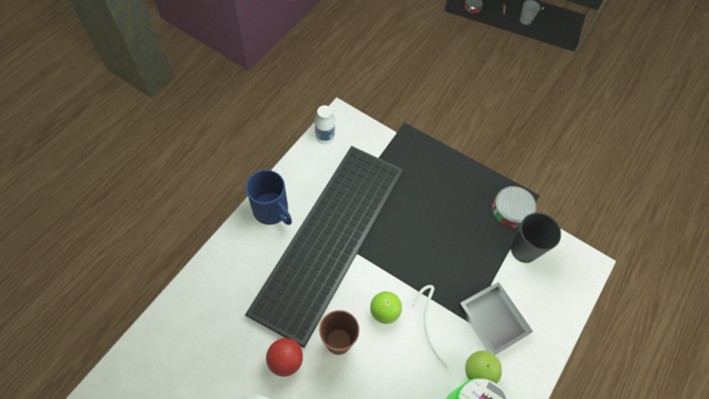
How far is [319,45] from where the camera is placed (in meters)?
2.517

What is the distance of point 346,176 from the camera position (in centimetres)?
116.1

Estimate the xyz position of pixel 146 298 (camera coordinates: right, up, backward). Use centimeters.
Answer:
(-74.6, -35.4, -193.9)

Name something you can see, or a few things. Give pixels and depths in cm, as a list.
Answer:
- bottle (324,126): 115.7 cm
- can (513,206): 112.3 cm
- cup (339,331): 102.2 cm

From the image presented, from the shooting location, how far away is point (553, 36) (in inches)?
101.63

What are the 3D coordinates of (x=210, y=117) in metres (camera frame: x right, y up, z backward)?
(-0.617, 0.350, -2.307)

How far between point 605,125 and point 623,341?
3.124ft

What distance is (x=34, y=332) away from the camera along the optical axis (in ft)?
6.132

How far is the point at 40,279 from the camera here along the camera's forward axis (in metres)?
1.956

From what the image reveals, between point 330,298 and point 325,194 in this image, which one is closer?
point 330,298

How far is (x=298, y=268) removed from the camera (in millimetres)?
1062

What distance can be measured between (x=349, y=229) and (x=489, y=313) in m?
0.321

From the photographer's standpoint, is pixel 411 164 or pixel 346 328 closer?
pixel 346 328

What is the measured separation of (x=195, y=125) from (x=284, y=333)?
1501 mm

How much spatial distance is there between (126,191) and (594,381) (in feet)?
6.143

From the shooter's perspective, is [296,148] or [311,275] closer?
[311,275]

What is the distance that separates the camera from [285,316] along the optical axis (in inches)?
40.02

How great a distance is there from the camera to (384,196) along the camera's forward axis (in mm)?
1145
